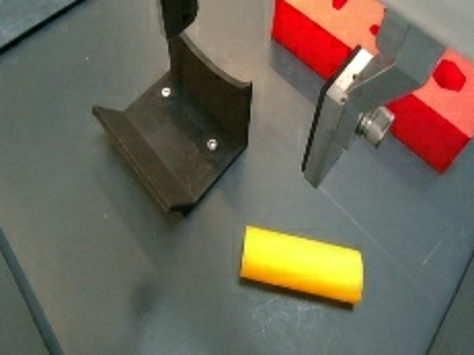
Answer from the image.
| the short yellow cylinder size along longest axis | 3.9 inches |
